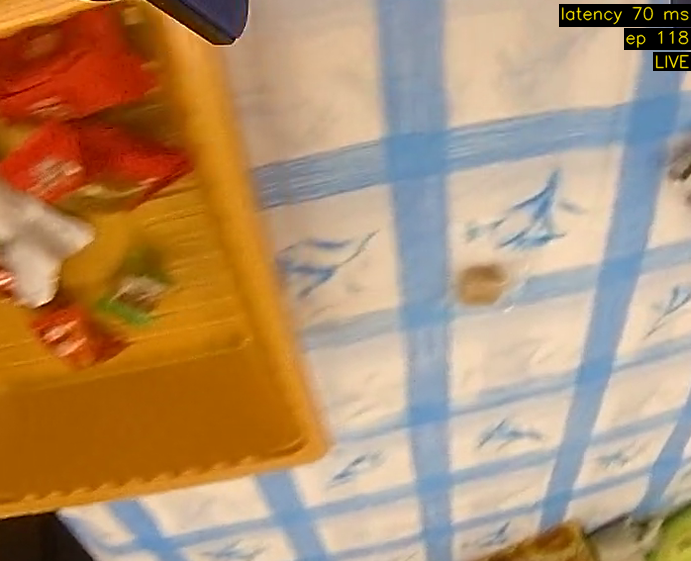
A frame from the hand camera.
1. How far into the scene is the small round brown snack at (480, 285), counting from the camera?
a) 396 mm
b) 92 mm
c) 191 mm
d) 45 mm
a)
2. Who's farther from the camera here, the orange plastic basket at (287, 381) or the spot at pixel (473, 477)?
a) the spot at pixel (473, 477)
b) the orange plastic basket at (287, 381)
a)
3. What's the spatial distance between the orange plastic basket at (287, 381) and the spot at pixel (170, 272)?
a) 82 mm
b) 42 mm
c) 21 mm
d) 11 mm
a)
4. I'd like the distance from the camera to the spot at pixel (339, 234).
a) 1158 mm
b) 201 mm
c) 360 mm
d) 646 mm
c)
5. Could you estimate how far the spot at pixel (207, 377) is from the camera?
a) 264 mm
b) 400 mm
b)
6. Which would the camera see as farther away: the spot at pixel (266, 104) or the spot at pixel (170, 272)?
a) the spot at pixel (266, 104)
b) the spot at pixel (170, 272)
b)
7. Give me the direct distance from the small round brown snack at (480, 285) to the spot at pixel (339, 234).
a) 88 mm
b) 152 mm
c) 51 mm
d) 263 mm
a)
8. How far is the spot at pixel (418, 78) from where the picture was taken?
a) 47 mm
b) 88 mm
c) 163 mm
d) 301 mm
d)
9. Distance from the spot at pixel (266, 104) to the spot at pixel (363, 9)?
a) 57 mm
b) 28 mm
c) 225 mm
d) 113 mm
a)
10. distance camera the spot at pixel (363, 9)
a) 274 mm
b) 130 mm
a)
